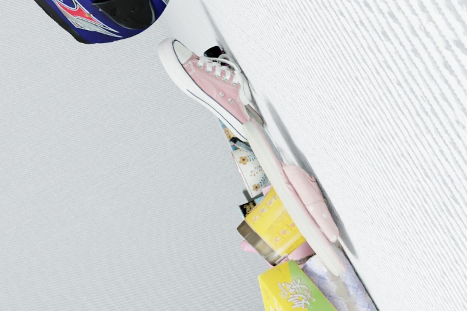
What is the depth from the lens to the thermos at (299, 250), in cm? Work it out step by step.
Opposite edges: (262, 189), (308, 258)
Real span parallel to the image plane ≈ 15.4 cm
Span in pixels = √((308 - 262)² + (258 - 189)²) = 83 px
Focal length ≈ 570 px
Depth = focal length · real span / span in pixels = 570 · 15.4 / 83 = 105.8 cm
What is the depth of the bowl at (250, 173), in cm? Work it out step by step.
Opposite edges: (240, 149), (259, 194)
Real span parallel to the image plane ≈ 11.1 cm
Span in pixels = √((259 - 240)² + (194 - 149)²) = 49 px
Depth = focal length · real span / span in pixels = 570 · 11.1 / 49 = 129.1 cm
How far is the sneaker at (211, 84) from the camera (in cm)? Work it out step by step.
Opposite edges: (161, 42), (253, 119)
Real span parallel to the image plane ≈ 21.1 cm
Span in pixels = √((253 - 161)² + (119 - 42)²) = 120 px
Depth = focal length · real span / span in pixels = 570 · 21.1 / 120 = 100.2 cm
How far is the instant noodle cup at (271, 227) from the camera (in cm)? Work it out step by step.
Opposite edges: (252, 206), (292, 252)
Real span parallel to the image plane ≈ 10.2 cm
Span in pixels = √((292 - 252)² + (252 - 206)²) = 61 px
Depth = focal length · real span / span in pixels = 570 · 10.2 / 61 = 95.3 cm
